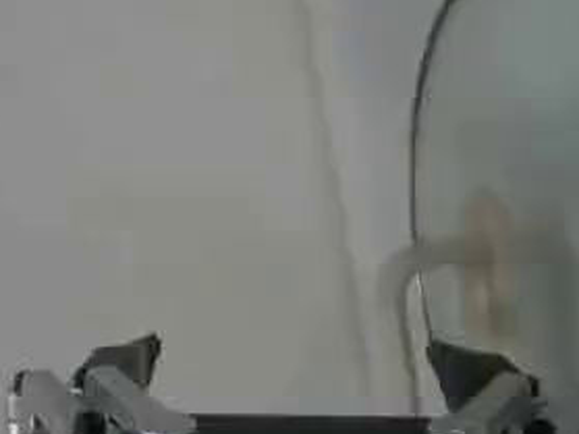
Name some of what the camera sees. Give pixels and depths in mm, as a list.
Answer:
- cream-white oblong handle (484, 266): 328 mm

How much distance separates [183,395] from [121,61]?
0.284m

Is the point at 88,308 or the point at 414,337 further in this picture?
the point at 88,308

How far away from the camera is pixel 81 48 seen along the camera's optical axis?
54.6 centimetres

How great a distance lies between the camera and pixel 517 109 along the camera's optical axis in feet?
0.885

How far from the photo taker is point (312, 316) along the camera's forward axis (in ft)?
1.943

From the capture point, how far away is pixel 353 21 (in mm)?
449

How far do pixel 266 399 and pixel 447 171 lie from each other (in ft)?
1.042

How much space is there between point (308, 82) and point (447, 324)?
0.267 metres

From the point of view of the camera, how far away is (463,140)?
12.73 inches

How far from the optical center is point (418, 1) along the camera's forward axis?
0.341 metres

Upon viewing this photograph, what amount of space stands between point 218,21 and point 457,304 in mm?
322

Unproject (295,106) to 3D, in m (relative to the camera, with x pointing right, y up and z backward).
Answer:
(0.005, 0.093, -0.575)

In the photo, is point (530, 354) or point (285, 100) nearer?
point (530, 354)

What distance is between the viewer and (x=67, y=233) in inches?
21.97

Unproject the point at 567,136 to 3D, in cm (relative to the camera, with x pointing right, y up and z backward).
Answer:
(9.7, 2.9, -24.2)

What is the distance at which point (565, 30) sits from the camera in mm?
228

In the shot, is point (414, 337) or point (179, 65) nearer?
point (414, 337)
